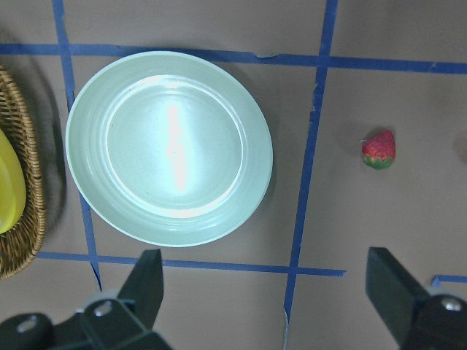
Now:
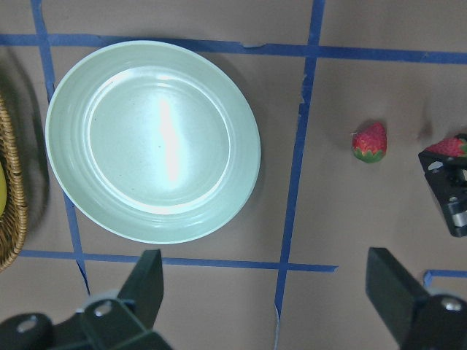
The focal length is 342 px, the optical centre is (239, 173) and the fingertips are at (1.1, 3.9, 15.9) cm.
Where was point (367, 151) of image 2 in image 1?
[377, 158]
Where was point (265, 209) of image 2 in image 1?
[276, 214]
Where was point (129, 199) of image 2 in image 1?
[144, 203]
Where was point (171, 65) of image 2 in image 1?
[188, 75]
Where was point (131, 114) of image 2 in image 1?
[148, 120]
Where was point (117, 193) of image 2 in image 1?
[132, 197]
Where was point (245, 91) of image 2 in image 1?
[258, 99]
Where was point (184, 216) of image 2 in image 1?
[197, 220]
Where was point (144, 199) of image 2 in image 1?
[158, 203]
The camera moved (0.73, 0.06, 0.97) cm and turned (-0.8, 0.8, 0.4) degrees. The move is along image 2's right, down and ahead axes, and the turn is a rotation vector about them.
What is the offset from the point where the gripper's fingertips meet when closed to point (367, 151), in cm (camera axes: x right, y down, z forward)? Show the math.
In image 1: (377, 158)
Lens distortion: small
Corrected for the turn = (377, 158) rotated by (0.8, -0.8, -0.4) degrees = (371, 152)
Parallax in x = 371 - 367 = 4 px, too small to triangulate
Estimated depth ~ 30.6 cm
Right of the camera = (x - centre x) * depth / focal length = (367 - 239) * 30.6 / 342 = 11.5 cm
Down from the camera = (y - centre y) * depth / focal length = (151 - 173) * 30.6 / 342 = -2.0 cm
Offset = (right, down, depth) - fingertips = (11.5, -2.0, 30.6) - (1.1, 3.9, 15.9) = (10.4, -5.9, 14.7) cm
Between the fingers? no
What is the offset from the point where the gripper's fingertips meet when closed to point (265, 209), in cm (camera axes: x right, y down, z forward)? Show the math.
In image 1: (276, 214)
Lens distortion: small
Corrected for the turn = (276, 214) rotated by (0.8, -0.8, -0.4) degrees = (271, 209)
Parallax in x = 271 - 265 = 6 px, too small to triangulate
Estimated depth ~ 36.5 cm
Right of the camera = (x - centre x) * depth / focal length = (265 - 239) * 36.5 / 342 = 2.8 cm
Down from the camera = (y - centre y) * depth / focal length = (209 - 173) * 36.5 / 342 = 3.8 cm
Offset = (right, down, depth) - fingertips = (2.8, 3.8, 36.5) - (1.1, 3.9, 15.9) = (1.7, -0.1, 20.6) cm
Between the fingers? no
